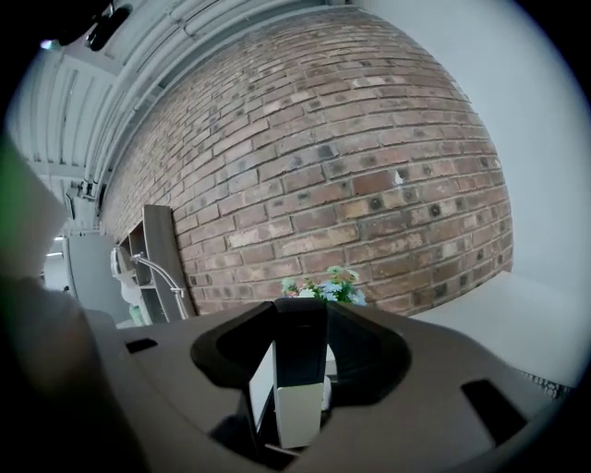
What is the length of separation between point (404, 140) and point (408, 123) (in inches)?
2.94

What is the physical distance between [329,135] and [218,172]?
1.298ft

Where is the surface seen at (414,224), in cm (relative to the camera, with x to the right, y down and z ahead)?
(31.1, -2.9, 31.2)

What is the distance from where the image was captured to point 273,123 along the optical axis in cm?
38.2

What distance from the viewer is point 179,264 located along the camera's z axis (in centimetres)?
50.5

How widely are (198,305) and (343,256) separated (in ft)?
2.12

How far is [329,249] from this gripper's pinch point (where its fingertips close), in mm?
280

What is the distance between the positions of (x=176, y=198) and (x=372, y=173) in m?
0.77

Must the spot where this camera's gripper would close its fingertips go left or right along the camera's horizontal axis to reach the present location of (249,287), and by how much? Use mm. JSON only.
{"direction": "left", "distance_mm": 155}

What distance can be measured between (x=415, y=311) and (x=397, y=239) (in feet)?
0.78

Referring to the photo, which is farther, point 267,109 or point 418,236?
point 267,109

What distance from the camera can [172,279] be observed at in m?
0.31

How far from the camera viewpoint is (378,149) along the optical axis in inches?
12.57

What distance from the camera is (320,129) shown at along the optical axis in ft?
1.15

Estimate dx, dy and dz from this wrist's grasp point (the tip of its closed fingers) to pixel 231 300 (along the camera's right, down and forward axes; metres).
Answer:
(-0.240, 0.187, 0.353)

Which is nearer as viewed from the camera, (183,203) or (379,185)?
(379,185)

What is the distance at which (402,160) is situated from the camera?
306 millimetres

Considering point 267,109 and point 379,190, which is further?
point 267,109

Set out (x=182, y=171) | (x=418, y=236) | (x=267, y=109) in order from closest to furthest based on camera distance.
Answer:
(x=418, y=236), (x=267, y=109), (x=182, y=171)

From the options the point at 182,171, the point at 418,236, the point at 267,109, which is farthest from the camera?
the point at 182,171

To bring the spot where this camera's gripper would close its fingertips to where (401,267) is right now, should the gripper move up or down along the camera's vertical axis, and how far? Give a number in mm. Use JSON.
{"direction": "down", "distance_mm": 34}

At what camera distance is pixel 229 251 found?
1.463 feet

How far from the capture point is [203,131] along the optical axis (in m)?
0.46

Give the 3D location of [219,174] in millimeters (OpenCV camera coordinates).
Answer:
(-284, -222, 441)

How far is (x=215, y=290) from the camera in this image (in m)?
0.47

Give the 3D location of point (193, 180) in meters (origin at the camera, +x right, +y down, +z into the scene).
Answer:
(-0.431, -0.227, 0.474)

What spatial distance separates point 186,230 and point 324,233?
0.56 m
